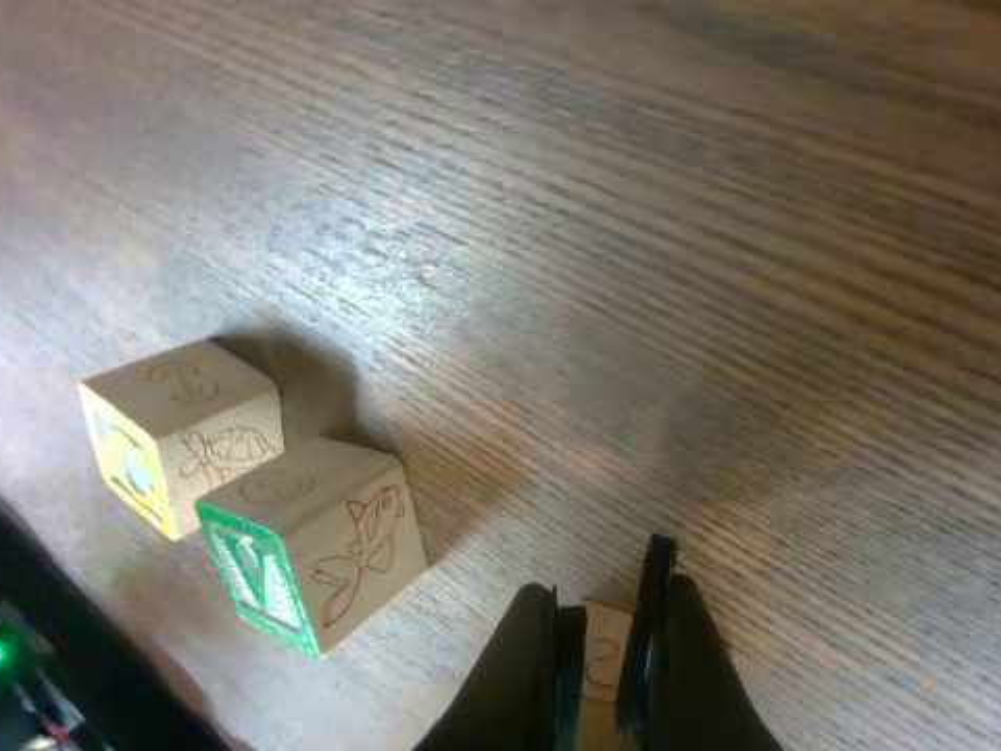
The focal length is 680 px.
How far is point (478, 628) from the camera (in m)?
0.149
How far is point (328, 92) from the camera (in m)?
0.114
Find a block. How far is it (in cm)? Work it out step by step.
Position in the image: (182, 409)
Endpoints: (102, 468), (280, 409)
Span in pixels = sqrt((280 - 102)^2 + (468 - 409)^2) = 188 px
Real span ≈ 4.3 cm
Distance = focal length * real span / span in pixels = 680 * 4.3 / 188 = 15.6 cm
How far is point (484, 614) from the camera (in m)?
0.146
